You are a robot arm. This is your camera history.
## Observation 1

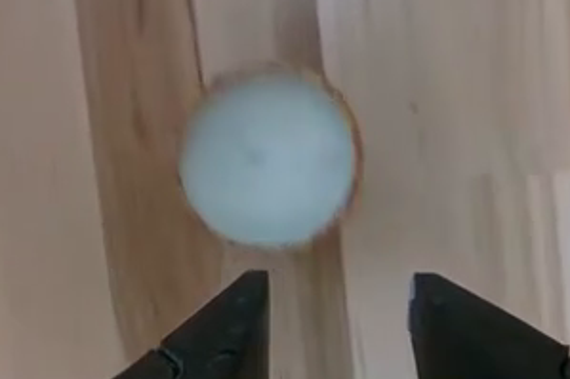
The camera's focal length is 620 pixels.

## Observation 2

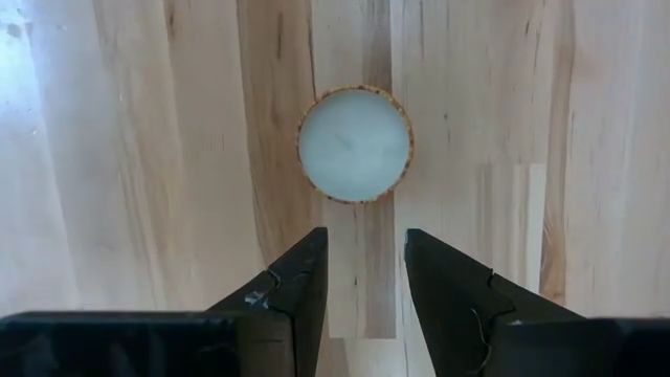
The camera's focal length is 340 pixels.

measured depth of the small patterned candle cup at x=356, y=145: 171 millimetres
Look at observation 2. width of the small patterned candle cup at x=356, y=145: 58 millimetres
